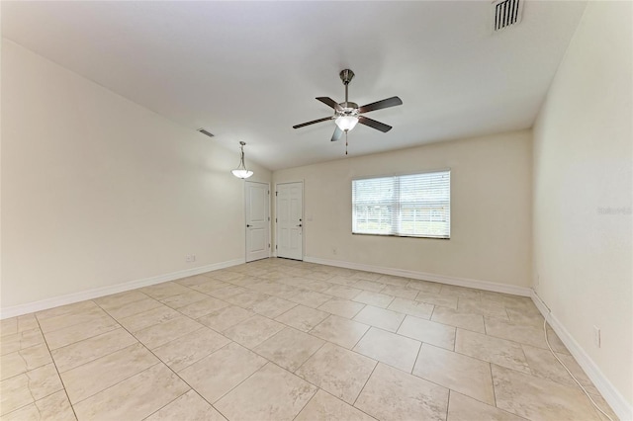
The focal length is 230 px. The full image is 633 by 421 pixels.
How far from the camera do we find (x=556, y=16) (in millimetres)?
1801

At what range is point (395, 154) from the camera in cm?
458

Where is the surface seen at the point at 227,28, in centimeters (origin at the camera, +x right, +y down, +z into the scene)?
(-86, -178, 223)

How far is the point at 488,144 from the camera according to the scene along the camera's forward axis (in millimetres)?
3709

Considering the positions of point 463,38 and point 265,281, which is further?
point 265,281

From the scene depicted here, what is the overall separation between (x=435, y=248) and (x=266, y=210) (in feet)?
14.1

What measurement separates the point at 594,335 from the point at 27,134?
637cm

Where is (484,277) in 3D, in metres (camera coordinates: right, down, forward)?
(2.75, 1.09, 3.75)

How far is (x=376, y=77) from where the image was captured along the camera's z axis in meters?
2.58

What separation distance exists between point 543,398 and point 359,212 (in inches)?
149

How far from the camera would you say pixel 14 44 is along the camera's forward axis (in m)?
2.90

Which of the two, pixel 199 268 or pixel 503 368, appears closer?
pixel 503 368

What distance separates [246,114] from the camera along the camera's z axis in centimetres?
373

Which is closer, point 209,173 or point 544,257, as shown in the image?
point 544,257

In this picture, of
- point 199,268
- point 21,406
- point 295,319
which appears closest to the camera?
point 21,406

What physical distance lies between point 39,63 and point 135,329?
12.3 feet

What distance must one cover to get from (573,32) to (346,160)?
3.65m

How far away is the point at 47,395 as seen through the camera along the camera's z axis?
64.2 inches

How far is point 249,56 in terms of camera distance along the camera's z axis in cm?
254

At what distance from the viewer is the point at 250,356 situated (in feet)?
6.83

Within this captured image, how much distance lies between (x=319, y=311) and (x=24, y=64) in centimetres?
501

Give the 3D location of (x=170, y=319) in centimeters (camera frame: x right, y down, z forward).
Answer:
(-178, 133, 279)

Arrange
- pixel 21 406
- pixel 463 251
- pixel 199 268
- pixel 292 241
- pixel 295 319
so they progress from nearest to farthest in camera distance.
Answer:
pixel 21 406
pixel 295 319
pixel 463 251
pixel 199 268
pixel 292 241
